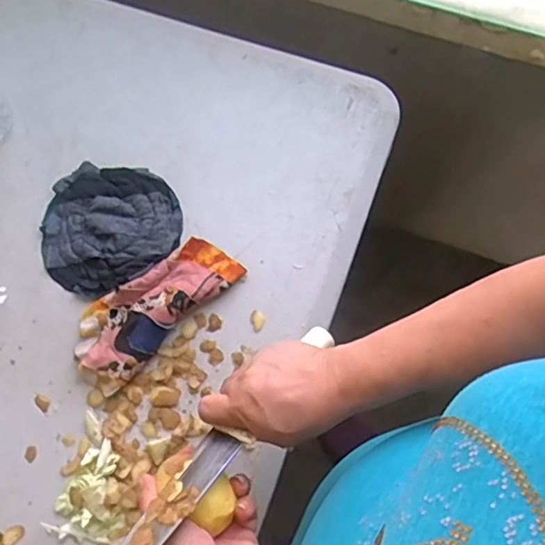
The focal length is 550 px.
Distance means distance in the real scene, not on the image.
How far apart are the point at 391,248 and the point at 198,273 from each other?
74.3 cm

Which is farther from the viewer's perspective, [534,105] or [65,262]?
[534,105]

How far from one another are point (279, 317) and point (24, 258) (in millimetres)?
276

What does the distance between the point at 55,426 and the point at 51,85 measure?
37.8 centimetres

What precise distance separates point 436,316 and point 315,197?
0.239 metres

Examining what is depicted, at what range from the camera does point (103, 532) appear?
50.1 centimetres

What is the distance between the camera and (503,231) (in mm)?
1088

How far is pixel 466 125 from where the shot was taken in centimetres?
89.9

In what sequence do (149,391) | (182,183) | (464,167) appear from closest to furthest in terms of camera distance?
(149,391) < (182,183) < (464,167)

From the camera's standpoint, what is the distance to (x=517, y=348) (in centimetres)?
35.0

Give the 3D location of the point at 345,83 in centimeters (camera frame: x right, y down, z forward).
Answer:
(8.1, -21.1, 61.0)

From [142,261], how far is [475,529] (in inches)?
16.35

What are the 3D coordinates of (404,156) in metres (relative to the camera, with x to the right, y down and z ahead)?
(0.245, -0.215, 1.017)

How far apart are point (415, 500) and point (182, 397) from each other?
0.316 metres

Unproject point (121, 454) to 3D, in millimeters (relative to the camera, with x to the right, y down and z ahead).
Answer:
(-142, 171, 515)

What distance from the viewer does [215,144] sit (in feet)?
1.964

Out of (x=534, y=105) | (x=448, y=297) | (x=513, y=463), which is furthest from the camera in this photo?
(x=534, y=105)

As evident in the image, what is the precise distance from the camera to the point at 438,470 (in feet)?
0.842

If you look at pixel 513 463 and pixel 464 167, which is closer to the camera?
pixel 513 463

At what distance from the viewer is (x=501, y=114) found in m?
0.844

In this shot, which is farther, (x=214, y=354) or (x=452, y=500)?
(x=214, y=354)

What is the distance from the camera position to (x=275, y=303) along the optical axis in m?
0.551

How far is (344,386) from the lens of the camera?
38.8 cm
